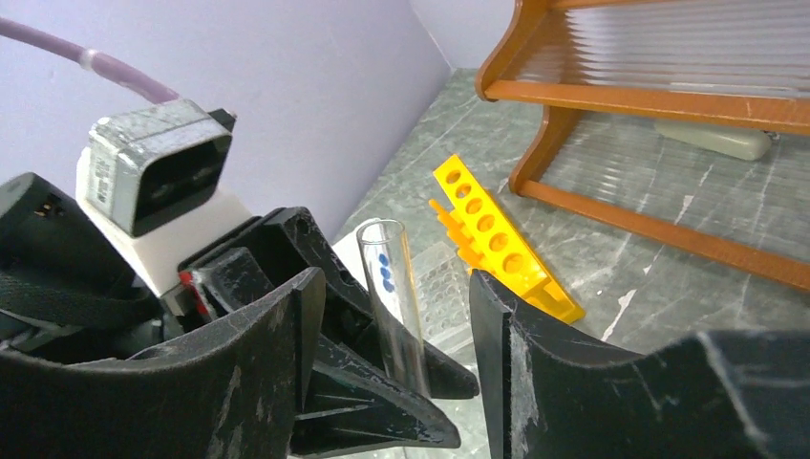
Give the distance from the end effector fingertips to the tube at (x=406, y=351). Use a full sentence.
Answer:
The distance separating the tube at (x=406, y=351) from the fingertips is 39 mm.
